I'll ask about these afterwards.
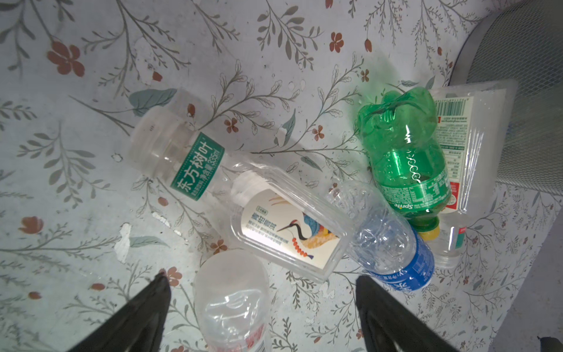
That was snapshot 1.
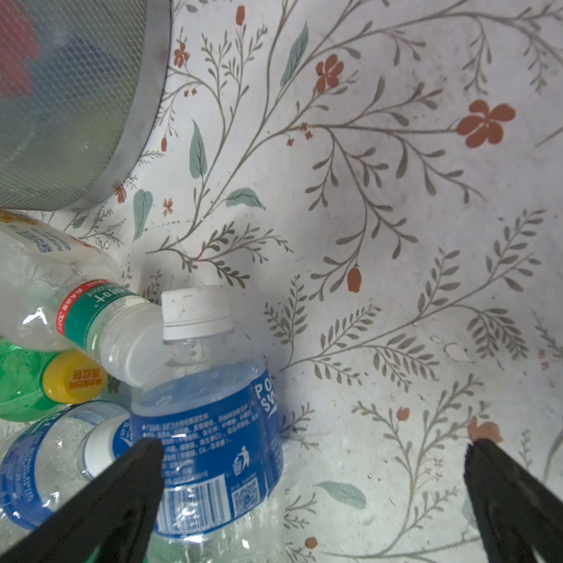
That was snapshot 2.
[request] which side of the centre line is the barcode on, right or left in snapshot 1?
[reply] right
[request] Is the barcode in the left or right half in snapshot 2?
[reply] left
